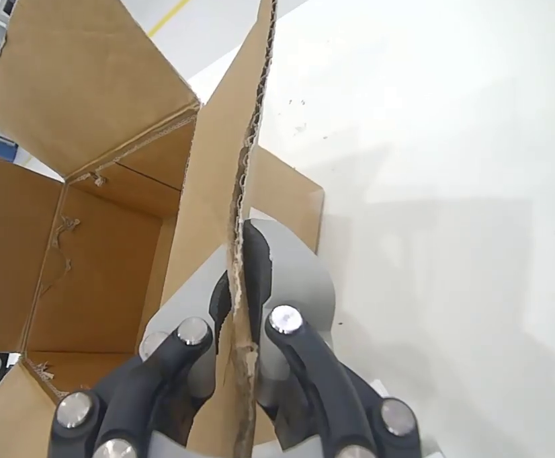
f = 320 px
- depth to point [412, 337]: 9.6 inches
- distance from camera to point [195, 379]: 3.2 inches
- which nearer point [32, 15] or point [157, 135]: point [32, 15]
